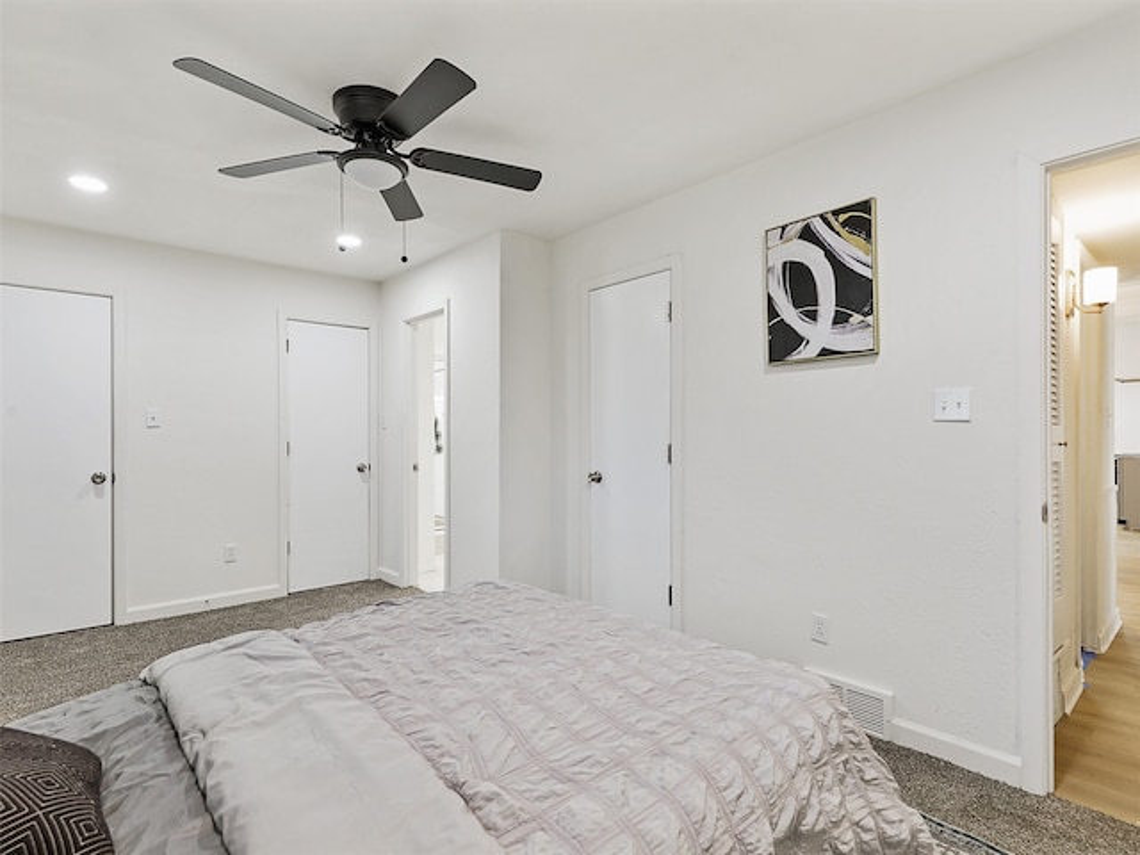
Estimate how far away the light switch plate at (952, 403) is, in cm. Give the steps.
Opposite edges: (933, 405), (970, 405)
True size ≈ 13.3 cm
Size in pixels = 970 - 933 = 37 px
Focal length ≈ 620 px
Depth = focal length * true size / size in pixels = 620 * 13.3 / 37 = 222.9 cm
